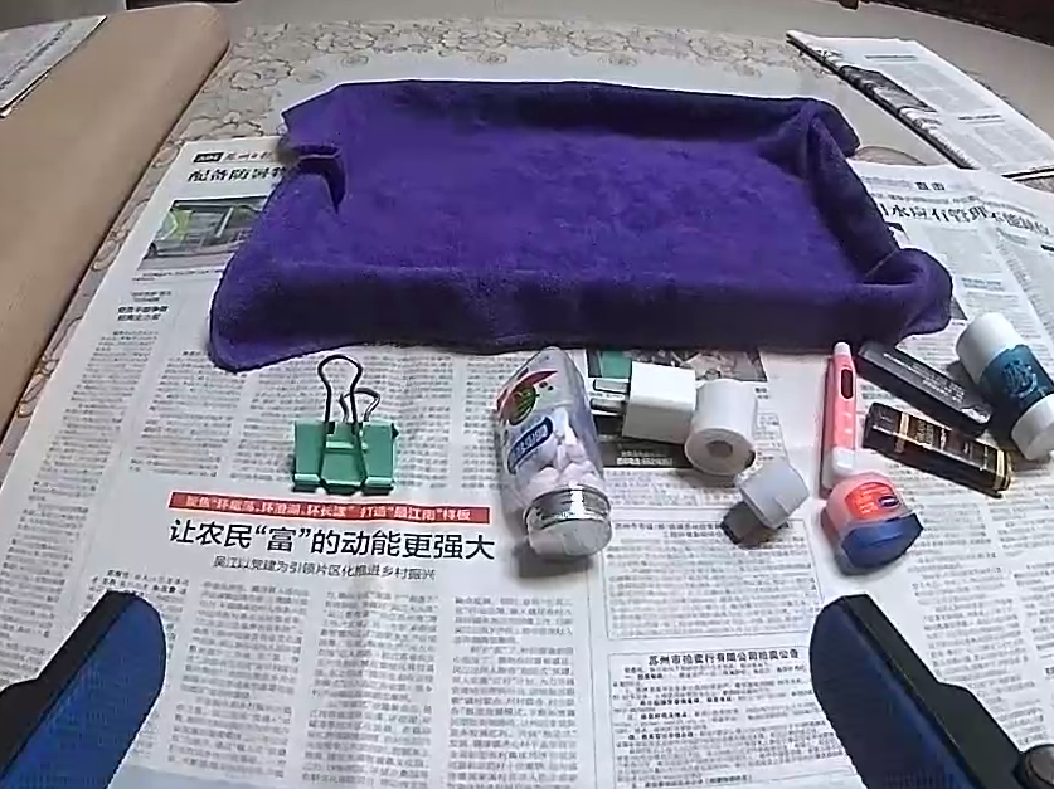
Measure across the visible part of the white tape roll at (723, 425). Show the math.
Physical size ≈ 4.3 cm
Opposite edges: (718, 478), (721, 377)
Size in pixels = √((721 − 718)² + (478 − 377)²) = 101 px
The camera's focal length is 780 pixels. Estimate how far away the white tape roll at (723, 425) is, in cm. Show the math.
Depth = focal length × physical size ÷ size in pixels = 780 × 4.3 ÷ 101 = 33.2 cm
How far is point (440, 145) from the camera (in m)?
0.491
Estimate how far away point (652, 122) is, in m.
0.500
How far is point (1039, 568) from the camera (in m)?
0.281
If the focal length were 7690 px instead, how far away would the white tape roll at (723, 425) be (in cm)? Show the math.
Depth = focal length × physical size ÷ size in pixels = 7690 × 4.3 ÷ 101 = 327.4 cm
